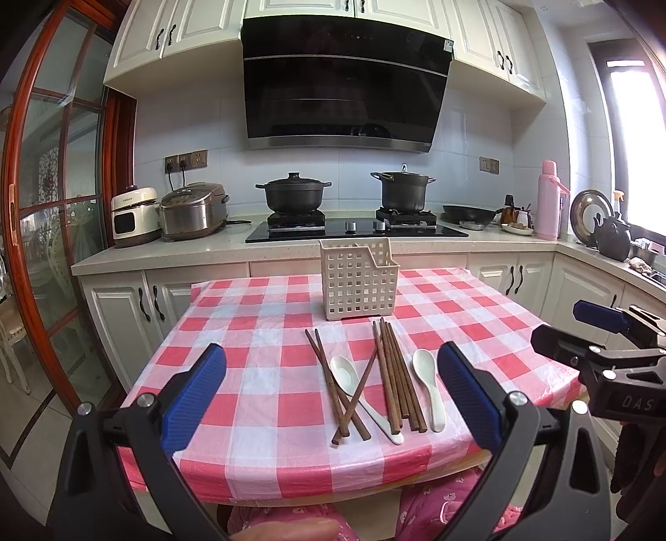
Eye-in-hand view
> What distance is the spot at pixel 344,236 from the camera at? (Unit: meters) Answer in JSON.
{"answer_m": 0.818}
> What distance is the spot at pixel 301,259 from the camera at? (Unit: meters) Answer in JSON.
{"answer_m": 0.743}
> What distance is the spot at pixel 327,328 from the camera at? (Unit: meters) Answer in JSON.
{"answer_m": 0.474}
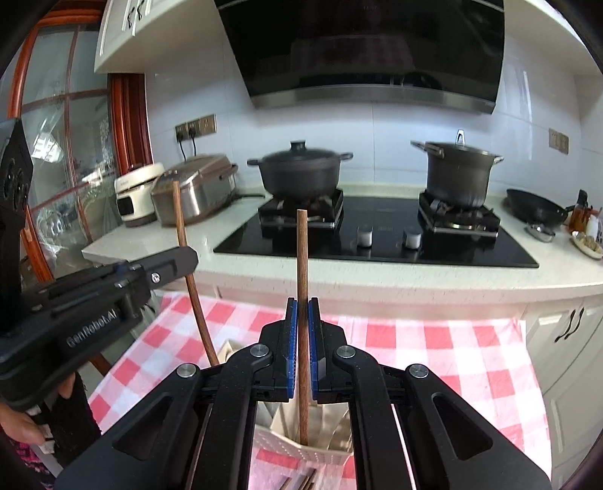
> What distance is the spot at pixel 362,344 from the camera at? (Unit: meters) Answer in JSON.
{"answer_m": 0.375}
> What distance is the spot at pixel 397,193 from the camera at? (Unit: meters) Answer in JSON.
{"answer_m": 0.812}
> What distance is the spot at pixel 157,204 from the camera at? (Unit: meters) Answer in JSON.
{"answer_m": 0.686}
